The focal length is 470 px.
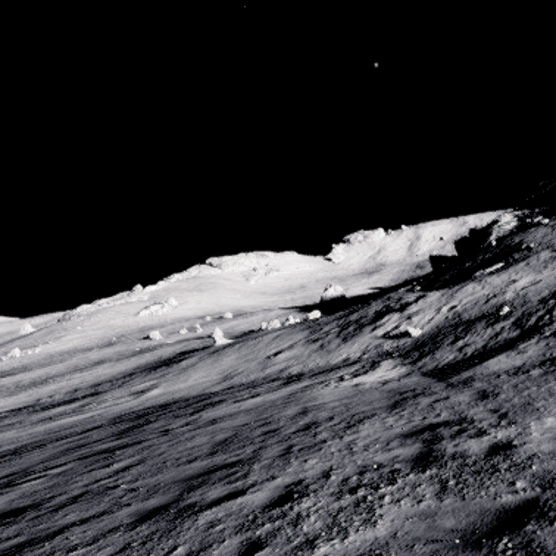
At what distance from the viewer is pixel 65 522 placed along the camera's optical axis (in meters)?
7.86

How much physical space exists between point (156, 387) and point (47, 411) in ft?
23.1

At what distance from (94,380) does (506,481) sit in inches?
1739

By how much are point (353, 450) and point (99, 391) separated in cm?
3095

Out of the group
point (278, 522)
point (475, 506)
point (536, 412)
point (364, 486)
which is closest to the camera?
point (475, 506)

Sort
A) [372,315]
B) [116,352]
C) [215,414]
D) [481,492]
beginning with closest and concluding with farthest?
[481,492] < [215,414] < [372,315] < [116,352]

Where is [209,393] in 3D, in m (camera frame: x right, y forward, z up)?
(-3.18, 23.23, -5.73)

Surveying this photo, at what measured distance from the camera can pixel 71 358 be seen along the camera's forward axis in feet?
247

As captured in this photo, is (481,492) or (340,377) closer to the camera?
(481,492)

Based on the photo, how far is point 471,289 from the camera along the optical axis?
28482 mm

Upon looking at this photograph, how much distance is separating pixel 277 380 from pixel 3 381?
1915 inches

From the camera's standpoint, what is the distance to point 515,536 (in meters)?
3.95

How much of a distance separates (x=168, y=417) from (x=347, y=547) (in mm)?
13897

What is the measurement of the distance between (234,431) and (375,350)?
41.7 feet

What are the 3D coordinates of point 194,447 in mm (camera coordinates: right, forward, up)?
(-1913, 11328, -4101)

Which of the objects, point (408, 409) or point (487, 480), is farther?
point (408, 409)

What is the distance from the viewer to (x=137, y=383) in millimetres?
33946

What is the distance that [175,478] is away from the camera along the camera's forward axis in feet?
29.2

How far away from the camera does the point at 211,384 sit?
1031 inches

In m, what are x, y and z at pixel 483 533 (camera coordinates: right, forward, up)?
(2.00, 4.16, -2.51)

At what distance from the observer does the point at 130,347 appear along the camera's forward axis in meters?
73.8

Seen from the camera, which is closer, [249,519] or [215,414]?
[249,519]

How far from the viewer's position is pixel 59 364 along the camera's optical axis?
69.2m
